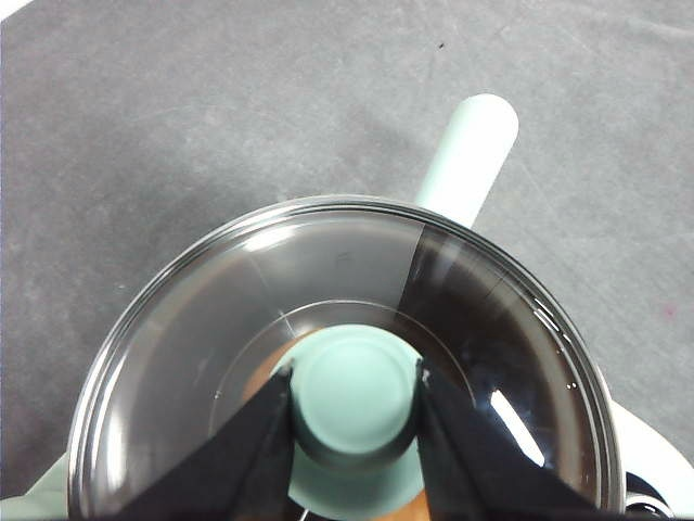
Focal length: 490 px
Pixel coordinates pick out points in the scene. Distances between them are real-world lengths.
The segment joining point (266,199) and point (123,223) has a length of nine centimetres.
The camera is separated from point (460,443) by eight centimetres.
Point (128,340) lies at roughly sixteen centimetres from the camera.
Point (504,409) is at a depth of seventeen centimetres.
